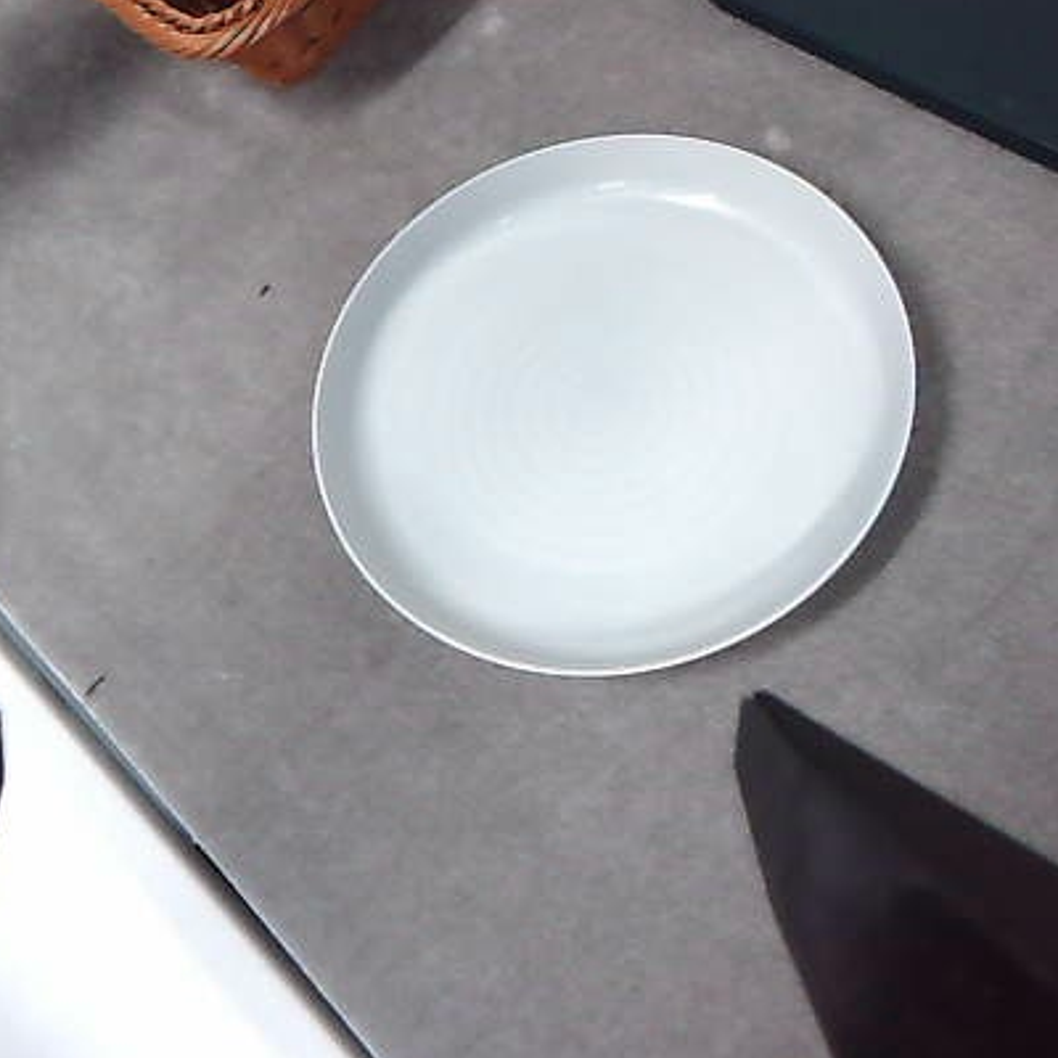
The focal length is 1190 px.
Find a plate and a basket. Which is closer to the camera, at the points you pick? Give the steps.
Plate: at (617, 384), depth ≈ 38.6 cm
Basket: at (281, 30), depth ≈ 45.2 cm
Depths: 38.6 < 45.2
Answer: plate
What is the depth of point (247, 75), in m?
0.502
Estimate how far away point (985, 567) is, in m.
0.330
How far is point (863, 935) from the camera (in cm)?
9.6
